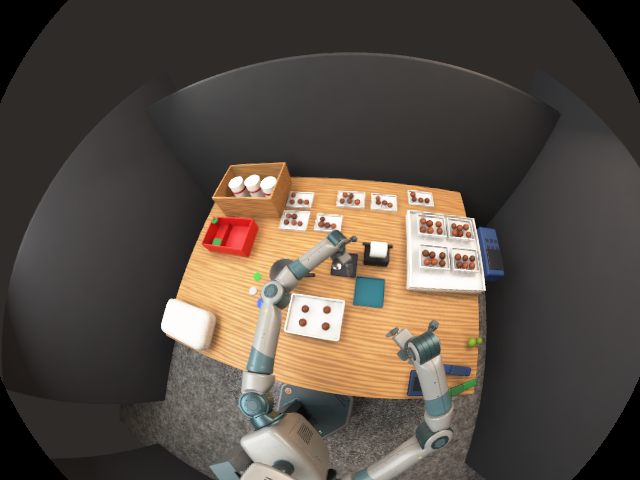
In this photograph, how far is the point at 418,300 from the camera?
3.283 feet

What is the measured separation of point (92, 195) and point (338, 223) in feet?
5.872

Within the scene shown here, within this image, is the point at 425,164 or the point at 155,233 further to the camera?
the point at 155,233

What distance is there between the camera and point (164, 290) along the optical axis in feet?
5.327

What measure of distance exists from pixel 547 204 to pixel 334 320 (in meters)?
1.635

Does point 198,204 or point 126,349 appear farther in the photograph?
point 198,204

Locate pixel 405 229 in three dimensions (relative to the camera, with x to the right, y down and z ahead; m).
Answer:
(0.525, -0.064, 1.214)

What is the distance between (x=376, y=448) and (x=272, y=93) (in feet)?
8.961

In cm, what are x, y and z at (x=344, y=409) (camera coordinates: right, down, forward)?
(17.1, 118.5, 112.5)

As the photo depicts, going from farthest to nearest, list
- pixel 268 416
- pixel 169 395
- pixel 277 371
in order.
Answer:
1. pixel 169 395
2. pixel 277 371
3. pixel 268 416

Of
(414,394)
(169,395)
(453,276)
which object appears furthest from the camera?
(169,395)

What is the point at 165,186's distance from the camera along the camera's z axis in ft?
5.074

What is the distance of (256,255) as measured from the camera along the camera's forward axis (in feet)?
4.108

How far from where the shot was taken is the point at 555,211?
73.0cm

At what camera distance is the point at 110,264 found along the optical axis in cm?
102.8

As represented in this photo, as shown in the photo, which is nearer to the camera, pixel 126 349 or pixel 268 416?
pixel 268 416

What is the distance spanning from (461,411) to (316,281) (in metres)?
1.802

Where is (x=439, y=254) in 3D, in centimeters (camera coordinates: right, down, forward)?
(64.1, 7.8, 99.9)

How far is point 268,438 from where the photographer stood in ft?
1.387

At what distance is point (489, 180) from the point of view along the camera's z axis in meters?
1.226

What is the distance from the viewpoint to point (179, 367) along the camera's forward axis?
1567 mm

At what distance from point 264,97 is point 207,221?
0.985 m

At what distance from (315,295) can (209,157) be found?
1495 millimetres
